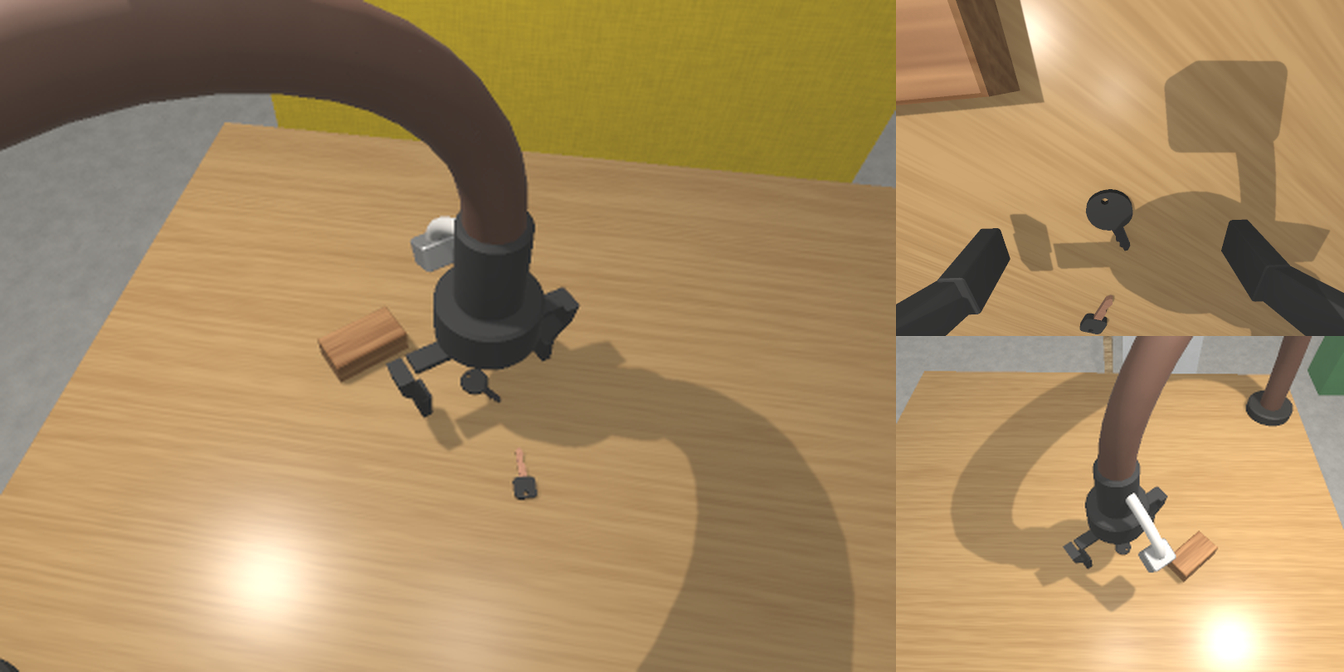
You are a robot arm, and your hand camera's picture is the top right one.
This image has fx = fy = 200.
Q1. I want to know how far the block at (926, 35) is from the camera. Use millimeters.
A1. around 52 mm

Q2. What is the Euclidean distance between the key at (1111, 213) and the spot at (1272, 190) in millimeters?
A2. around 88 mm

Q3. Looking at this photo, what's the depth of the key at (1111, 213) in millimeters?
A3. around 107 mm

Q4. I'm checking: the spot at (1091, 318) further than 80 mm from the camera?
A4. yes

